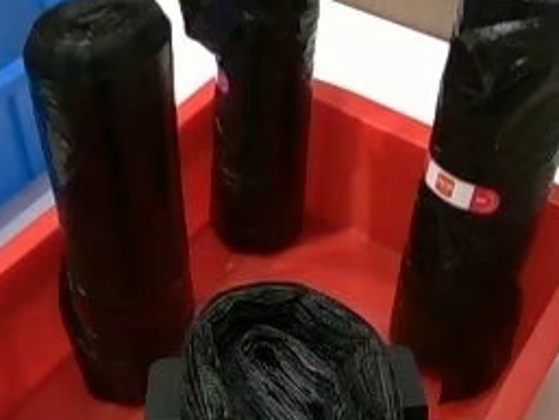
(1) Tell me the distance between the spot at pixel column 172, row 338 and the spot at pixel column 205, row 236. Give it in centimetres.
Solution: ~8.5 cm.
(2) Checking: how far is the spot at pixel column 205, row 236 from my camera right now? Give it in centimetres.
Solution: ~40.0 cm.
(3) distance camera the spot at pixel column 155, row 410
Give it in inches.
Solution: ~5.9 in.
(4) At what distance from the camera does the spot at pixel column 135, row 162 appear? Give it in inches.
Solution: ~10.1 in.
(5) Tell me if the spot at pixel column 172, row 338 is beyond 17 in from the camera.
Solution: Nope.
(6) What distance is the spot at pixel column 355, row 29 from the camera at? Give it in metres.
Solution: ~0.532 m.
